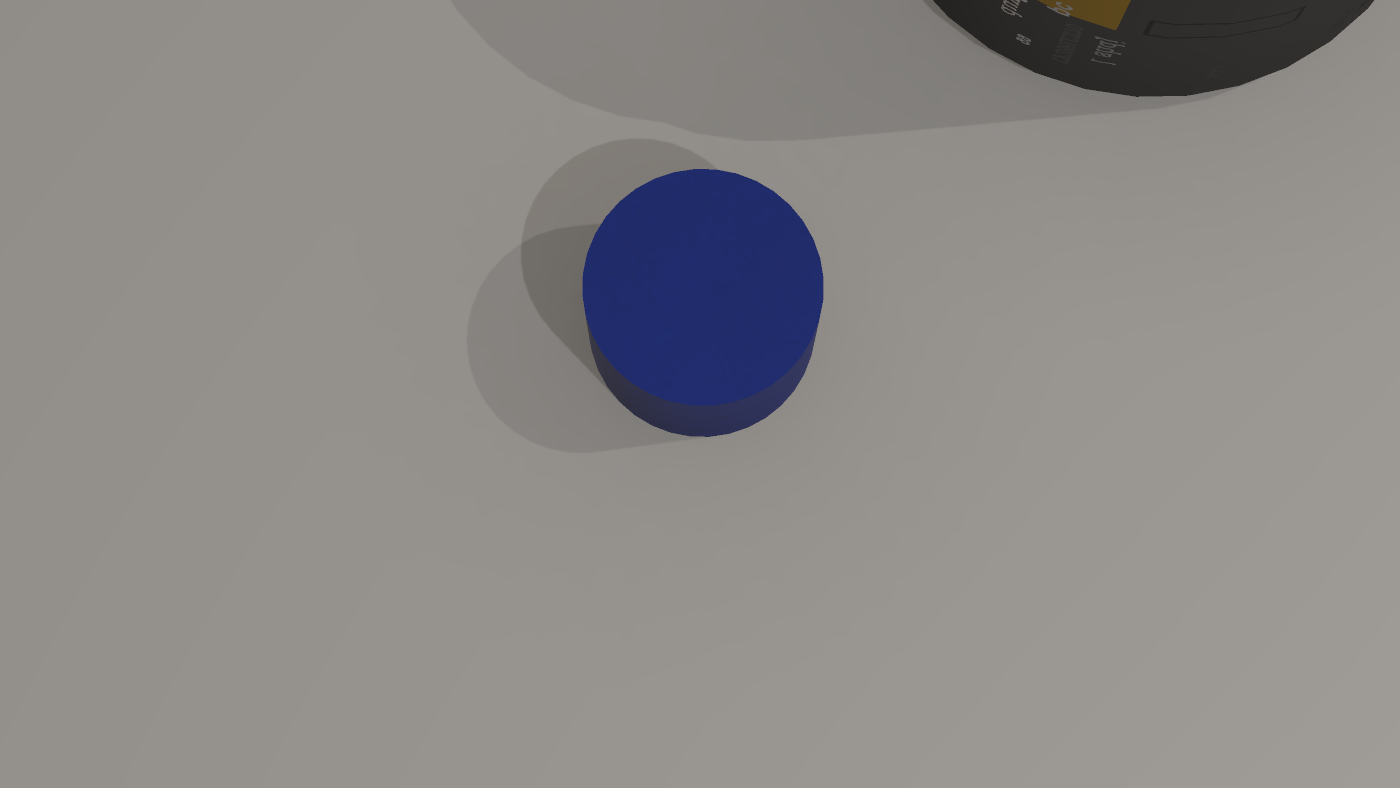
What depth does the camera see the cylinder at pixel <702, 301> at? In inches, please.
About 16.5 in.
What distance separates pixel <248, 730> from the camera? In inches, please.
About 17.2 in.
What depth does the camera see pixel <1247, 16> at? In inches, please.
About 16.1 in.
